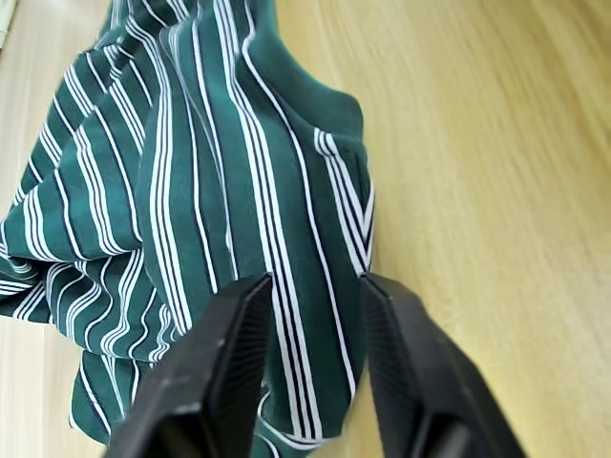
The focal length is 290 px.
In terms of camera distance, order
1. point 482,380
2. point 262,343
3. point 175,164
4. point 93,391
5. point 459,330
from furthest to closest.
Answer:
point 93,391
point 175,164
point 459,330
point 262,343
point 482,380

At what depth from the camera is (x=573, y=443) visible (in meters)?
0.087

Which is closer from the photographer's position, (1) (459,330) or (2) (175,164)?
(1) (459,330)

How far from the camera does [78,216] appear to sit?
170mm

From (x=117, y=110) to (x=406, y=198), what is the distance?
17.8 cm

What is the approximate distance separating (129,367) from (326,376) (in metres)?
0.122

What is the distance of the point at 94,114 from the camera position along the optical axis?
180 mm

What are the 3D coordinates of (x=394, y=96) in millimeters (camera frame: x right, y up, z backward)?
(38, 67, -129)

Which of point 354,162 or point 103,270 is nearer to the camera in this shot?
point 354,162

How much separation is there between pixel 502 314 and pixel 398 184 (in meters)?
0.062

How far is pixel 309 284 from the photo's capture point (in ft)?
0.362

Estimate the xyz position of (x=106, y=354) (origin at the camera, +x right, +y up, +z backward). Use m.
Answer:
(-0.115, -0.061, -0.163)

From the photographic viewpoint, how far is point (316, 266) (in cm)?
11.1

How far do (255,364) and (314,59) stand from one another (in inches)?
6.04

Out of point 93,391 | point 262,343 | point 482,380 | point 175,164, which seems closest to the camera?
point 482,380

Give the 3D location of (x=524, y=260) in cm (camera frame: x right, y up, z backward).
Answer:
(7.3, -0.5, -9.9)

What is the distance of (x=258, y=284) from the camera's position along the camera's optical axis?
0.280 ft

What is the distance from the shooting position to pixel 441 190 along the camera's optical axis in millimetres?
115

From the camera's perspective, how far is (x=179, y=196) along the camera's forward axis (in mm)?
139

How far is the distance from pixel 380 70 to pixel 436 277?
3.86 inches

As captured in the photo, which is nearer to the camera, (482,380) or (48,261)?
(482,380)

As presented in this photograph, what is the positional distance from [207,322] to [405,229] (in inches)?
3.37

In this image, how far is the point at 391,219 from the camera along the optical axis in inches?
4.82
